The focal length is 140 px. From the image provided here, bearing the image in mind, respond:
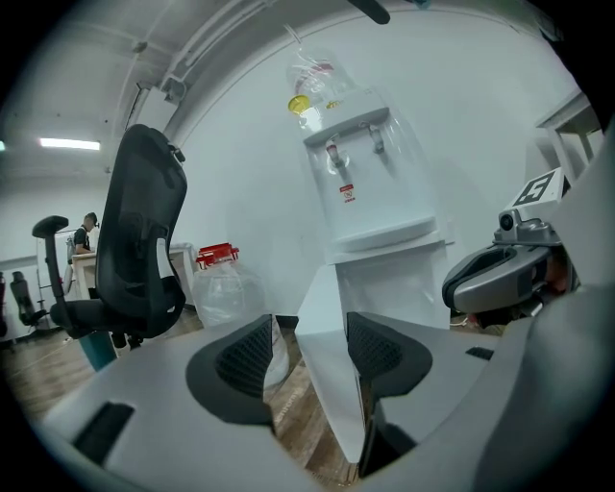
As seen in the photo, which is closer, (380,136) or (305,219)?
(380,136)

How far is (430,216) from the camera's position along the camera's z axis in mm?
249

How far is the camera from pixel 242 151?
0.84 metres

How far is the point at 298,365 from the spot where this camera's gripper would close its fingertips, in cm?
56.8

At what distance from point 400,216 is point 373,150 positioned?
0.18 m

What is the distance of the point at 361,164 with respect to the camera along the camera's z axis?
1.069 ft

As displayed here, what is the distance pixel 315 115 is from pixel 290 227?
0.51 metres

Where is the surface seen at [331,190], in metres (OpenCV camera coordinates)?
(0.058, -0.142, 0.361)

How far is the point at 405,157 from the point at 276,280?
789 millimetres

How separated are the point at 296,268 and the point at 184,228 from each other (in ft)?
4.63

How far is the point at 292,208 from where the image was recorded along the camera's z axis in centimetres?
72.3

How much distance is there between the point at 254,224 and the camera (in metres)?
0.84

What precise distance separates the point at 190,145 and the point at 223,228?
1.29m

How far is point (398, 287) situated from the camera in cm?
34.2

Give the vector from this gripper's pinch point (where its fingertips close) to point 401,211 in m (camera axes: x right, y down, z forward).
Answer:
(0.206, -0.131, 0.190)

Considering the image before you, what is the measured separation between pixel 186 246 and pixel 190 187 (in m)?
0.62

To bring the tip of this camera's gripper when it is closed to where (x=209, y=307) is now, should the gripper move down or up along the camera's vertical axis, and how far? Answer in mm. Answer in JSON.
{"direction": "down", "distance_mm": 128}

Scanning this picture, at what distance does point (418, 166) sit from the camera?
253mm

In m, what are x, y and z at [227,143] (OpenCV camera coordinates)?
(-0.637, -0.797, 0.913)

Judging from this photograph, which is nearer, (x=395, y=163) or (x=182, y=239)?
(x=395, y=163)

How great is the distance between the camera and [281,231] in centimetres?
76.3

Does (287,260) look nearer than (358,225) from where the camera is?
No

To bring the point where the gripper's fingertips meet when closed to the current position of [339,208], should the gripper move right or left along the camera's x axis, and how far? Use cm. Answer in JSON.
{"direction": "right", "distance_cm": 7.1}

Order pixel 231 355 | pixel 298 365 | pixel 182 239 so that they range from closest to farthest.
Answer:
pixel 231 355 → pixel 298 365 → pixel 182 239

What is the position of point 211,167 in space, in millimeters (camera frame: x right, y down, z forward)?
(-819, -658, 1011)

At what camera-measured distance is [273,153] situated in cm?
74.4

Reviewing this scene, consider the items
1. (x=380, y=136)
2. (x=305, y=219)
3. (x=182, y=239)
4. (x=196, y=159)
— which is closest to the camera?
(x=380, y=136)
